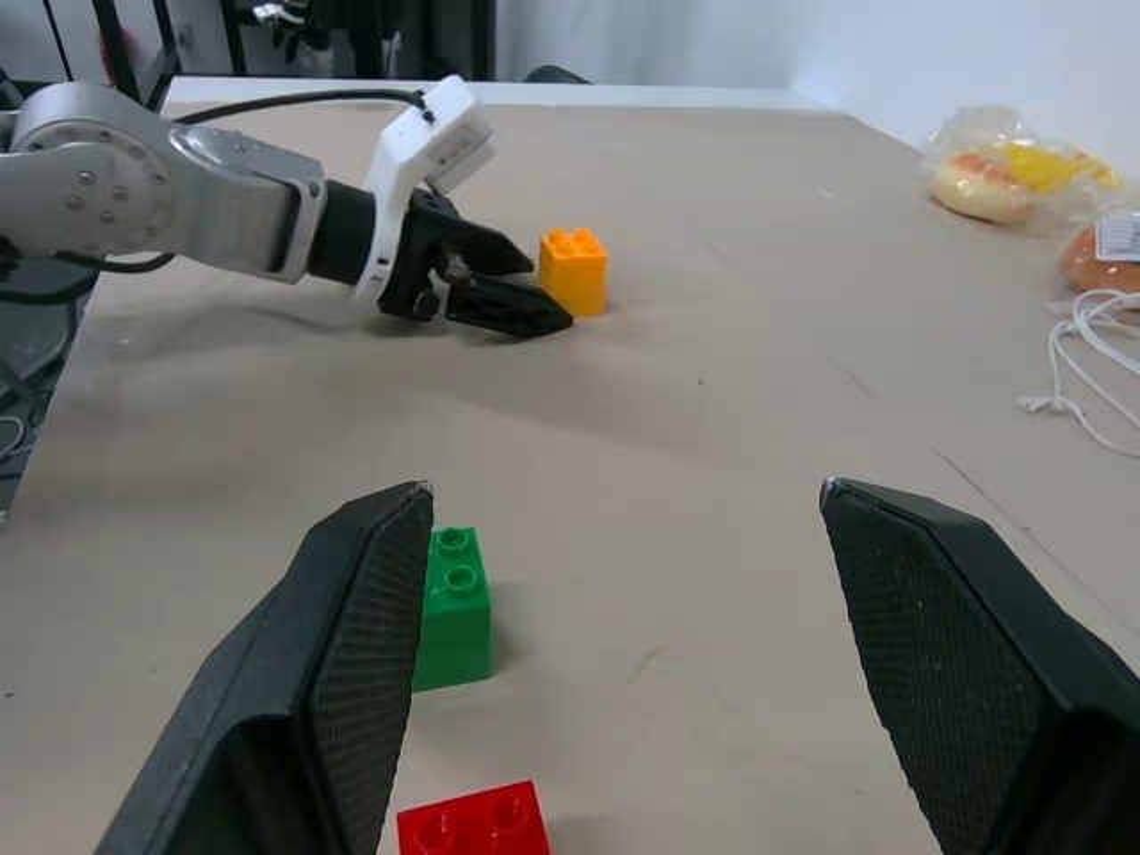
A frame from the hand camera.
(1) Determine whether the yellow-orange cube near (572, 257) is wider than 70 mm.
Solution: no
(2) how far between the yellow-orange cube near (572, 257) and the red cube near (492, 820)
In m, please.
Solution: ~0.299 m
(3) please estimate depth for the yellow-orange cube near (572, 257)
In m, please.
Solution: ~0.389 m
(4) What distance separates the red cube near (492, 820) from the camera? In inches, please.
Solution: ~5.9 in
